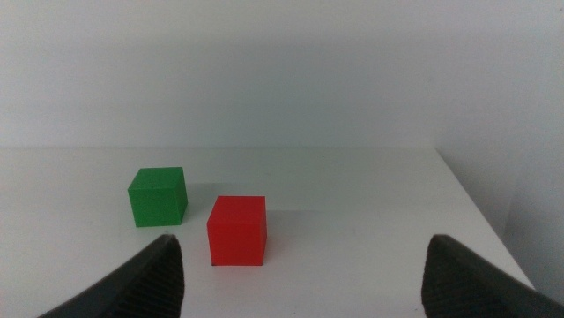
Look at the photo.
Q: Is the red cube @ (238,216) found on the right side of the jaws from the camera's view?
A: no
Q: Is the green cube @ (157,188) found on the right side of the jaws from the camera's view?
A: no
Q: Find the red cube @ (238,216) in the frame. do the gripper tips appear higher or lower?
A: lower
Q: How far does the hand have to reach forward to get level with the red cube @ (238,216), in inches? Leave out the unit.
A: 9.5
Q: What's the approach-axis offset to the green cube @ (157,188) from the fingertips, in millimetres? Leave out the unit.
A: 303
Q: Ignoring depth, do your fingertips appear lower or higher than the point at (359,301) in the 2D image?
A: higher
